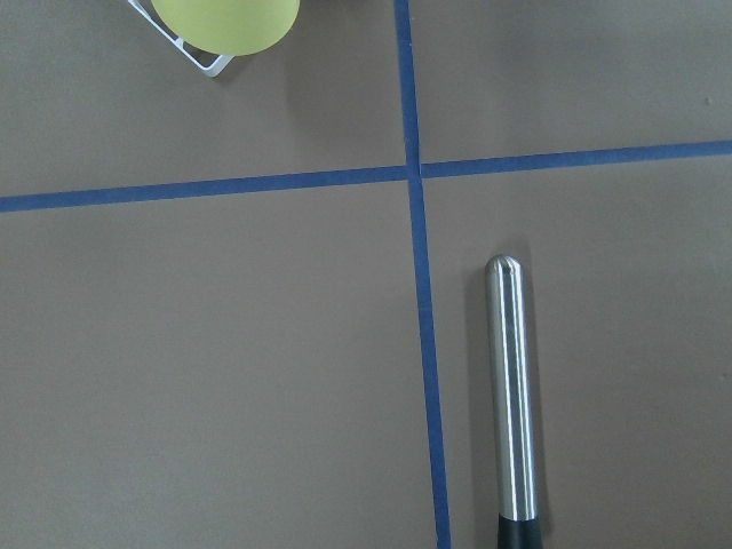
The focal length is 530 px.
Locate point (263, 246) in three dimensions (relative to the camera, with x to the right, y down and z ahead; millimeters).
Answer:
(-68, -21, 353)

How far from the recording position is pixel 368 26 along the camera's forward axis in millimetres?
350

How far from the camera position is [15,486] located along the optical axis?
353 mm

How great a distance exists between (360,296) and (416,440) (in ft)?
0.346

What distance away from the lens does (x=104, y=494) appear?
356mm

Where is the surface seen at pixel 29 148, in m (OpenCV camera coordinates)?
(-0.220, -0.084, 0.345)

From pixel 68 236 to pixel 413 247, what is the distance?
22.7 cm

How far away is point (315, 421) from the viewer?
1.177ft

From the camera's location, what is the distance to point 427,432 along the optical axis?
36.2cm

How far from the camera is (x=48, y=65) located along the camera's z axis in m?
0.344

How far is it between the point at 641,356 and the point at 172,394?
1.046 feet

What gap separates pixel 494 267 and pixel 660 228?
0.390 feet

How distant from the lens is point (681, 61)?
35.8 centimetres

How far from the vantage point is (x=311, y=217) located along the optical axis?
35.4 centimetres

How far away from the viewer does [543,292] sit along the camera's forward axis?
1.185 ft

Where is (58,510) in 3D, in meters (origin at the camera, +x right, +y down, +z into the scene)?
(-0.206, 0.156, 0.355)

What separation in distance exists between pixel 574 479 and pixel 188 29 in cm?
36.5

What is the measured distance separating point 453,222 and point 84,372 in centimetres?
26.5
